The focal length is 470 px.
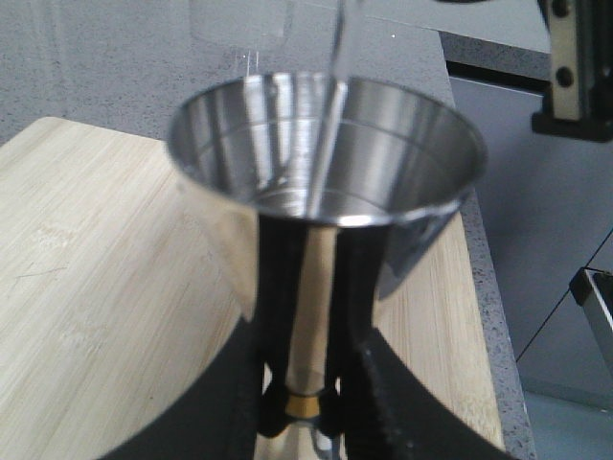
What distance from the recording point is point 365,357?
8.9 cm

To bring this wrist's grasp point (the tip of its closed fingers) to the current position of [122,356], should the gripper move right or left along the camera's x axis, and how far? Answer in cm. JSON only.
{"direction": "left", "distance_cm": 7.1}

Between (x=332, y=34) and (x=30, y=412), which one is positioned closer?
(x=30, y=412)

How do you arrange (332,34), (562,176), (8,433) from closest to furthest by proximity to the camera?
1. (8,433)
2. (332,34)
3. (562,176)

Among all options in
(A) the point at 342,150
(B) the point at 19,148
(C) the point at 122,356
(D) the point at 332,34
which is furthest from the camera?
(D) the point at 332,34

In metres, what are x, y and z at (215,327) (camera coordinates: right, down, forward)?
(-0.038, 0.049, 0.200)

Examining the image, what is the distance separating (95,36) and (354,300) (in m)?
0.481

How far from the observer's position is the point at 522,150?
2.511 ft

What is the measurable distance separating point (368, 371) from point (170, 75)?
397 millimetres

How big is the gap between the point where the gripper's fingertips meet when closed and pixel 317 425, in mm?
23

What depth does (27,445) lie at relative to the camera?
0.153 m

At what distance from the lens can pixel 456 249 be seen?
26.7 cm

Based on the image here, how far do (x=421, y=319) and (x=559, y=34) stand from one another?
0.149 metres

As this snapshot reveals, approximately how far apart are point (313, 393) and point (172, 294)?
133 millimetres

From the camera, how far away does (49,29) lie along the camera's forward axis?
18.13 inches

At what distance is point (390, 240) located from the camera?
0.065 metres

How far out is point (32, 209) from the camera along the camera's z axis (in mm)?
237

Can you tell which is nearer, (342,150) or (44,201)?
(342,150)

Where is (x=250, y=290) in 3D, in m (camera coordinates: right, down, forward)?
(-0.009, 0.013, 0.078)

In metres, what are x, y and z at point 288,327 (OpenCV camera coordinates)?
(-0.003, 0.020, 0.080)

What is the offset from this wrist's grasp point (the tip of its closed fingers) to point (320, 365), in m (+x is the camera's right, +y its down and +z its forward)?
(0.003, -0.005, -0.029)

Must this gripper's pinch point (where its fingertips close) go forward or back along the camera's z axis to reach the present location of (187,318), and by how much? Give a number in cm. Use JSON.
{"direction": "forward", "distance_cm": 8.5}

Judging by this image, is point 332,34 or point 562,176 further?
point 562,176

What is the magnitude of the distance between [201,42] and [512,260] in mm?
700

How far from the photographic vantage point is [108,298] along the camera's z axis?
203 mm

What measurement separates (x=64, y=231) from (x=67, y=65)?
0.240 m

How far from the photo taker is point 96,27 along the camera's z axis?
1.587 ft
